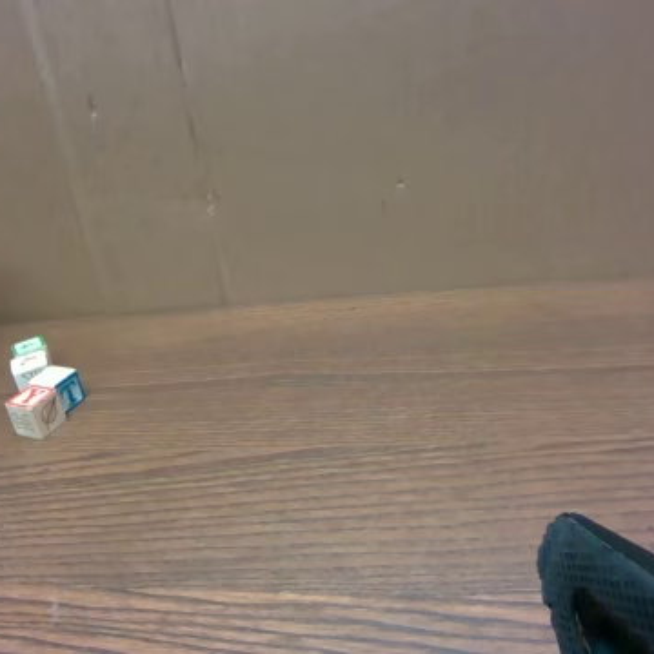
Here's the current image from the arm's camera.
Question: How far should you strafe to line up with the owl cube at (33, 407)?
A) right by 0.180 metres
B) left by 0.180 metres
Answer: B) left by 0.180 metres

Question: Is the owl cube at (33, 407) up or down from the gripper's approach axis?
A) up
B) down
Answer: B) down

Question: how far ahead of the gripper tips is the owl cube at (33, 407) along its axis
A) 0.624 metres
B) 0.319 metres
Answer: B) 0.319 metres

